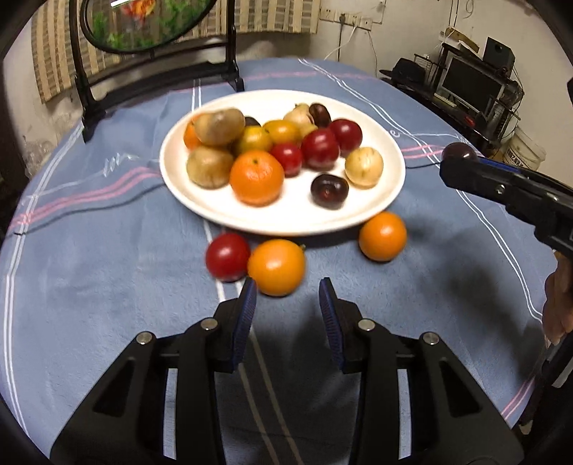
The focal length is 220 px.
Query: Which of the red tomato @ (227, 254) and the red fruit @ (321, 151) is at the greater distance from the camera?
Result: The red fruit
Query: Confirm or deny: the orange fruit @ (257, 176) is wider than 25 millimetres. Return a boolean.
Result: True
